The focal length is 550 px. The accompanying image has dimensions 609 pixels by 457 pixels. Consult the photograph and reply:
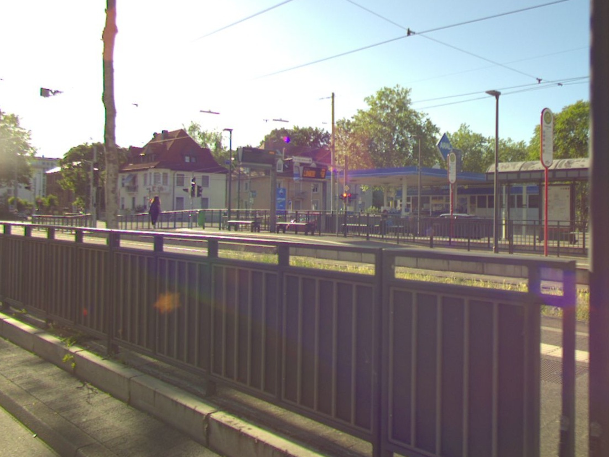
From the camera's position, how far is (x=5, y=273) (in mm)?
6613

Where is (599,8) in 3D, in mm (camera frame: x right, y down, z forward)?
(949, -689, 1625)

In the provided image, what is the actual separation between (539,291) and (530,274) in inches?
52.1

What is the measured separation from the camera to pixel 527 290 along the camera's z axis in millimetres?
10411

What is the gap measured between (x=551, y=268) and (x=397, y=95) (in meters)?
61.6

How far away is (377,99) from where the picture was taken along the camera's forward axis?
7121 centimetres

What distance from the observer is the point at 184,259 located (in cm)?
1808

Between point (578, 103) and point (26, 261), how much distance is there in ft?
133

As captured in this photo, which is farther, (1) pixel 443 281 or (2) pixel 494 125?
(2) pixel 494 125

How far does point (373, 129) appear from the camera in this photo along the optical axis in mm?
67090

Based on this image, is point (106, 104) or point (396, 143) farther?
point (396, 143)

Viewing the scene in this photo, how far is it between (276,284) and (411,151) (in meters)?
60.8

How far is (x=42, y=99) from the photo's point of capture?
70.1ft

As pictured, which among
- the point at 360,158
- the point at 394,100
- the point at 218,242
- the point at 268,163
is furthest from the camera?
the point at 394,100

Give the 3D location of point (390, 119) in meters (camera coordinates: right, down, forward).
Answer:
(11.40, -13.73, 69.92)

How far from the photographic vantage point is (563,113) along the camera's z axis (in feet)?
124

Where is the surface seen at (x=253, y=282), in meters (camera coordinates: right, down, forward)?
(-0.99, 1.08, 11.95)

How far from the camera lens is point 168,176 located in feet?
269

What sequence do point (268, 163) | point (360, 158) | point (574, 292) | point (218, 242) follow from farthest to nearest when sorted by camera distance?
point (360, 158) > point (268, 163) > point (218, 242) > point (574, 292)

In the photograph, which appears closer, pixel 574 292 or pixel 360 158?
pixel 574 292

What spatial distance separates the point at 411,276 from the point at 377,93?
64.4 meters

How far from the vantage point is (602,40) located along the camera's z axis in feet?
5.73

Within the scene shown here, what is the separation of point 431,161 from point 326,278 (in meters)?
65.0
